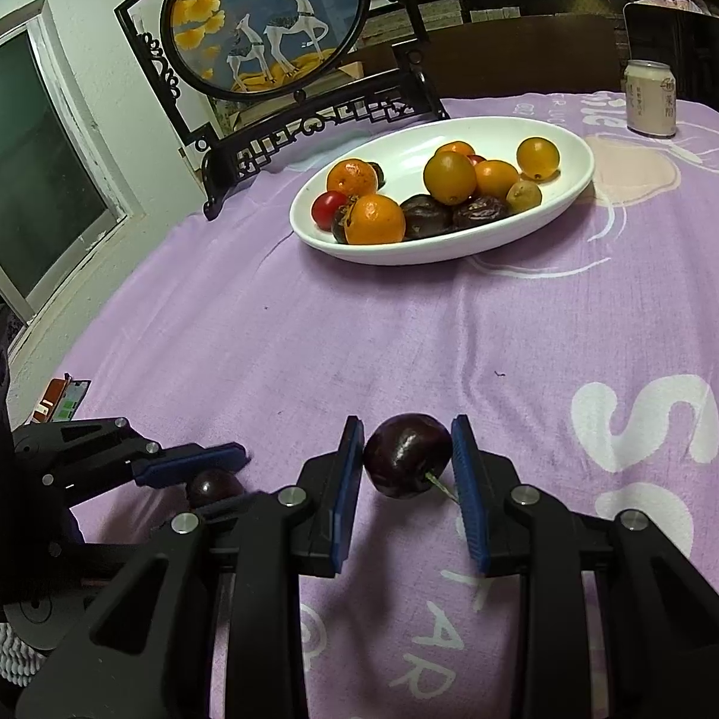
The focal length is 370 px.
Input: What's the actual width across the cherry at (406, 454)?
Output: 1.0 inches
Input: Tell me which of the white bowl at (558, 208) and the cherry at (406, 454) sits nearer to the lens.
Output: The cherry
Input: How far back from the lens is the can at (648, 98)?
Output: 10.9 inches
